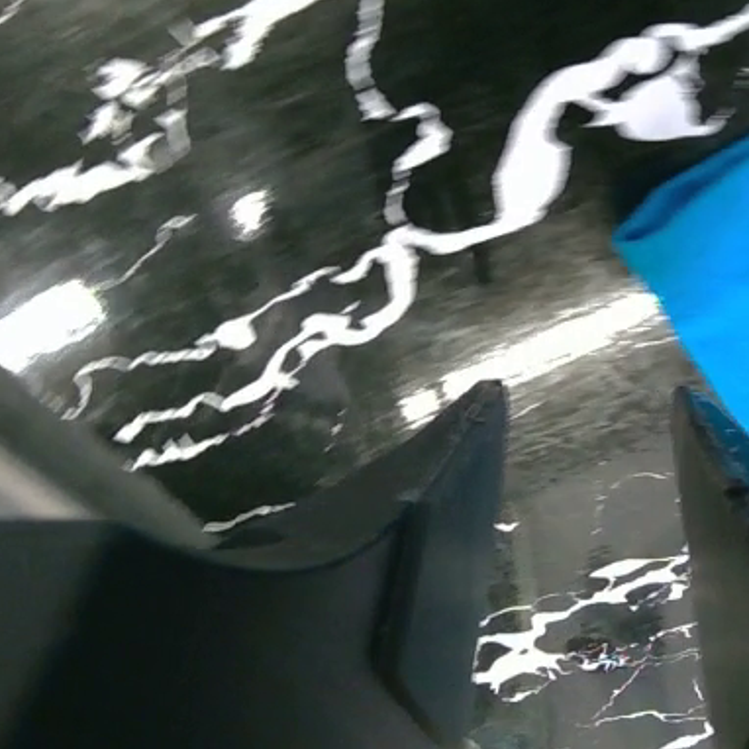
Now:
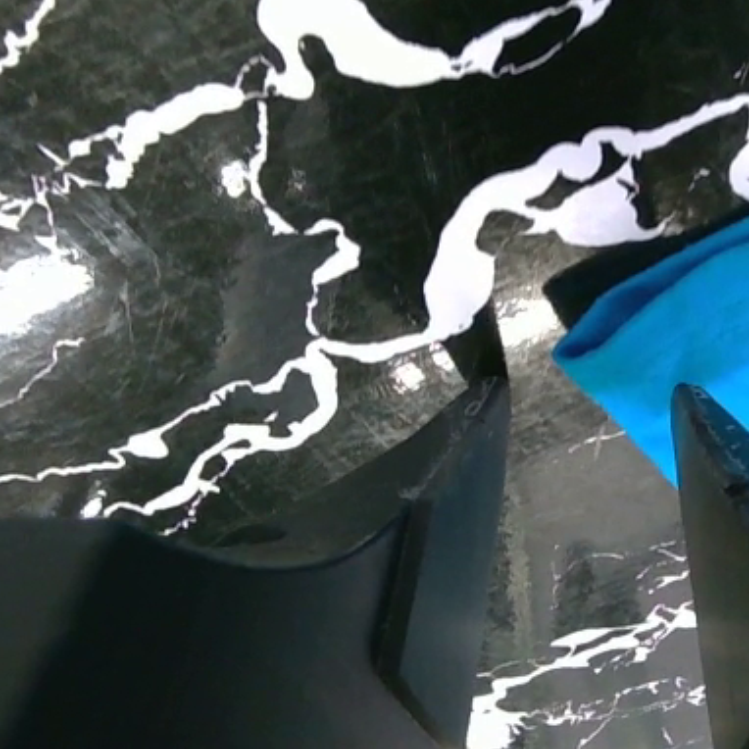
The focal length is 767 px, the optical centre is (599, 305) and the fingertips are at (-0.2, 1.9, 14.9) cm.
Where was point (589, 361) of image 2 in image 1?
[645, 247]
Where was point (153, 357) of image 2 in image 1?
[251, 241]
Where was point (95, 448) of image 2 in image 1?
[189, 333]
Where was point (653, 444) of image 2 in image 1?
[698, 345]
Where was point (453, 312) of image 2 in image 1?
[523, 204]
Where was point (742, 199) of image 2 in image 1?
out of view
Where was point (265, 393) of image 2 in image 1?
[345, 282]
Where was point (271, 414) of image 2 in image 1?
[350, 305]
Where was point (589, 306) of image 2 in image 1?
[646, 197]
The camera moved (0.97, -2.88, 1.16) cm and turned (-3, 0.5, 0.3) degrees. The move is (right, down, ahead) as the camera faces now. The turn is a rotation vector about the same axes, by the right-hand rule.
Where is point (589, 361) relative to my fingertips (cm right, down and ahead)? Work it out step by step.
In image 1: (645, 247)
Lens distortion: small
Without the rotation = (645, 247) rotated by (3, -0.5, -0.3) degrees = (638, 206)
Shift in y = 206 - 361 = -155 px
Pixels from centre = 206 - 305 = -99 px
Depth = (focal length · move down - pixels from centre · move ahead) / shift = (767 · (-2.88) - (-99) · 1.16) / (-155) = (-2208.96 - (-114.84)) / (-155) = -2094.12 / (-155) = 13.5 cm
Right of the camera = (x - centre x) · depth / focal length = (589 - 599) · 13.5 / 767 = -0.2 cm
Down from the camera = (y - centre y) · depth / focal length = (361 - 305) · 13.5 / 767 = 1.0 cm
Offset = (right, down, depth) - fingertips = (-0.2, 1.0, 13.5) - (-0.2, 1.9, 14.9) = (0.0, -0.9, -1.4) cm
Would closing now pinch that exact spot? maybe
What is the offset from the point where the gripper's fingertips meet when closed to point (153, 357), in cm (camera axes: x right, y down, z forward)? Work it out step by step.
In image 1: (251, 241)
Lens distortion: small
Without the rotation = (251, 241) rotated by (3, -0.5, -0.3) degrees = (240, 202)
Shift in y = 202 - 357 = -155 px
Pixels from centre = 202 - 305 = -103 px
Depth = (focal length · move down - pixels from centre · move ahead) / shift = (767 · (-2.88) - (-103) · 1.16) / (-155) = (-2208.96 - (-119.48)) / (-155) = -2089.48 / (-155) = 13.5 cm
Right of the camera = (x - centre x) · depth / focal length = (153 - 599) · 13.5 / 767 = -7.9 cm
Down from the camera = (y - centre y) · depth / focal length = (357 - 305) · 13.5 / 767 = 0.9 cm
Offset = (right, down, depth) - fingertips = (-7.9, 0.9, 13.5) - (-0.2, 1.9, 14.9) = (-7.7, -1.0, -1.4) cm
Would closing now pinch that exact spot? no
